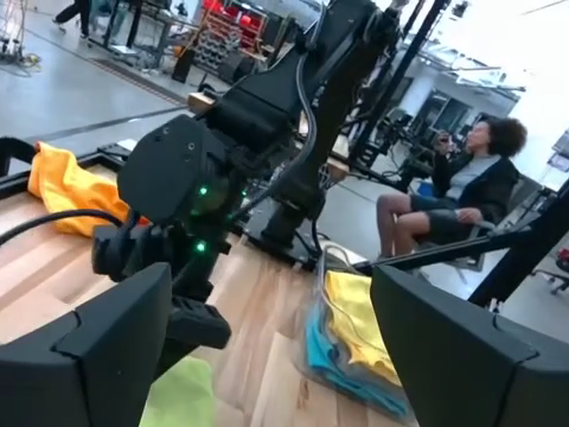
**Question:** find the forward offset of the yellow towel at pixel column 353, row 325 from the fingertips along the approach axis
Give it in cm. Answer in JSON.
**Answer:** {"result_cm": 29.6}

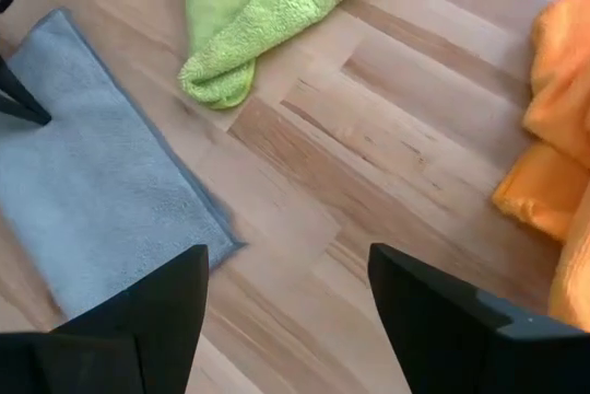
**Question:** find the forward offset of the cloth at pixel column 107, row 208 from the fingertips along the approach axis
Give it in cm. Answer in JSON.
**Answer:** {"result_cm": 17.8}

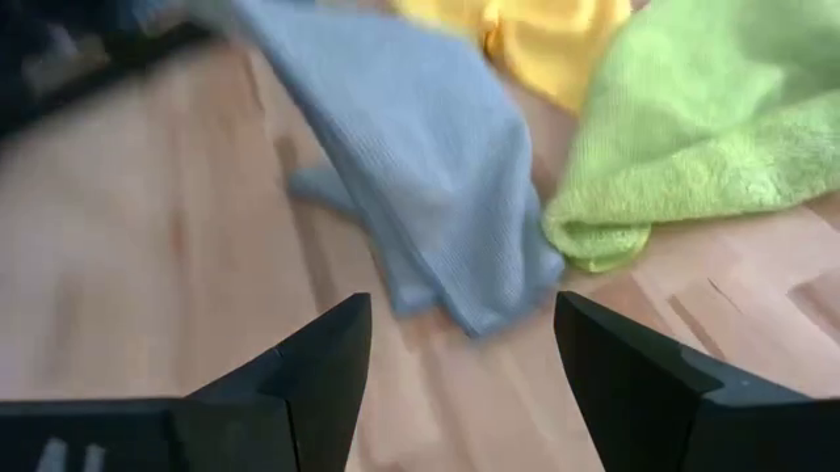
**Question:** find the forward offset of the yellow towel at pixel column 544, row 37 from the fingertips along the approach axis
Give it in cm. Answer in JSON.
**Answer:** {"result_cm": 25.4}

